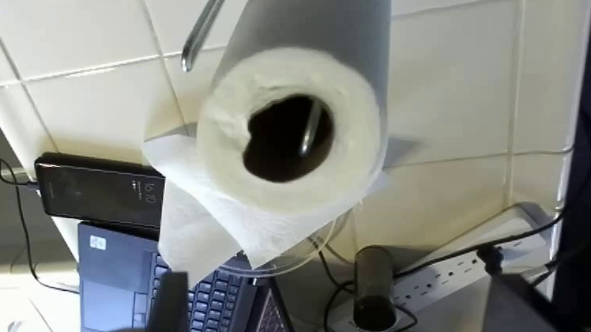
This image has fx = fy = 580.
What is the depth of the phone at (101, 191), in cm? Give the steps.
True size: about 14.2 cm
Edge pixels: (39, 182), (162, 200)
Apparent size = sqrt((162 - 39)^2 + (200 - 182)^2) = 124 px
Distance from the camera = focal length * true size / apparent size = 580 * 14.2 / 124 = 66.4 cm
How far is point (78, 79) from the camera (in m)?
0.57
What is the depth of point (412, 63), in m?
0.51
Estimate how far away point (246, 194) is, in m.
0.28
